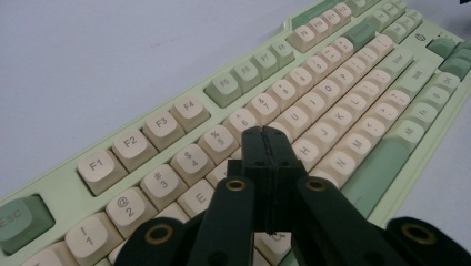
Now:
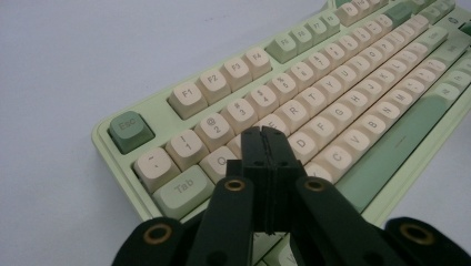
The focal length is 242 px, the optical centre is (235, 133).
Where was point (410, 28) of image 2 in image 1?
[372, 51]
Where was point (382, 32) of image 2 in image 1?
[341, 59]
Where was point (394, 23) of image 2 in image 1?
[355, 47]
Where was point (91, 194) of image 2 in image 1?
out of view
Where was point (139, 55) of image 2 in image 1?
[69, 97]
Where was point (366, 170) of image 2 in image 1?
hidden
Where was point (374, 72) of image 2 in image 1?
[330, 112]
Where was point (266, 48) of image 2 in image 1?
[205, 88]
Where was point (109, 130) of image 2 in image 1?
out of view
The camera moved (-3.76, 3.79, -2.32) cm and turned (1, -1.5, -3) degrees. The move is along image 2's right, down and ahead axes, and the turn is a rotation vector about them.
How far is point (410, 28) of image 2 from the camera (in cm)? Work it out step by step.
In image 1: (372, 51)
Lens distortion: small
Without the rotation = (372, 51) rotated by (-1, 1.5, 3) degrees = (384, 62)
Disparity in y = 62 − 28 = 34 px
Pixels from centre = 62 − 133 = -71 px
Depth = (focal length × move down − pixels from centre × move ahead) ÷ disparity = (242 × 3.79 − (-71) × (-2.32)) ÷ 34 = (917.18 − 164.72) ÷ 34 = 752.46 ÷ 34 = 22.1 cm
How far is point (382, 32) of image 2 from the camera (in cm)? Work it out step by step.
In image 1: (341, 59)
Lens distortion: small
Without the rotation = (341, 59) rotated by (-1, 1.5, 3) degrees = (352, 69)
Disparity in y = 69 − 32 = 37 px
Pixels from centre = 69 − 133 = -64 px
Depth = (focal length × move down − pixels from centre × move ahead) ÷ disparity = (242 × 3.79 − (-64) × (-2.32)) ÷ 37 = (917.18 − 148.48) ÷ 37 = 768.7 ÷ 37 = 20.8 cm
